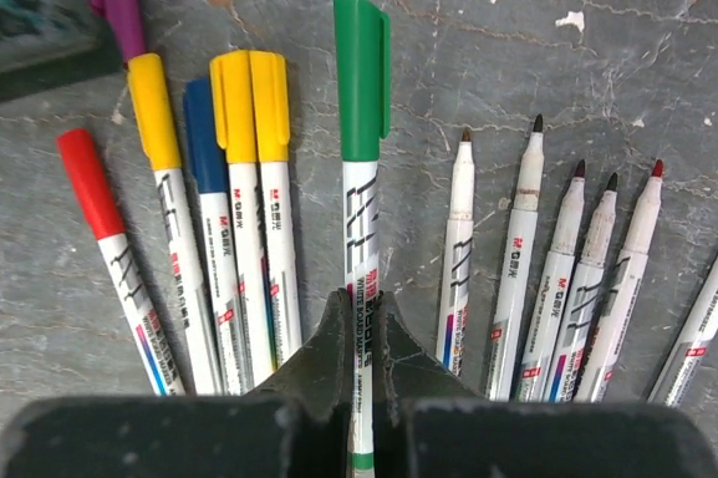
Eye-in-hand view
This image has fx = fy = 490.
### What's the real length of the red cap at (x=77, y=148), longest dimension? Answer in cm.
I make the red cap at (x=77, y=148) about 4.1 centimeters.

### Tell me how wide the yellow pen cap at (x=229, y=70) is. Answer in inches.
Best guess: 0.5 inches.

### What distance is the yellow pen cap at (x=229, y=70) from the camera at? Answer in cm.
The depth is 17.4 centimeters.

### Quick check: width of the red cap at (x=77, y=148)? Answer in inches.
Maybe 0.5 inches.

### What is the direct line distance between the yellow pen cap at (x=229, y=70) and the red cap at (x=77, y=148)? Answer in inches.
~2.5 inches

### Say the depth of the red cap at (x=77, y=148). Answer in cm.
Maybe 17.9 centimeters.

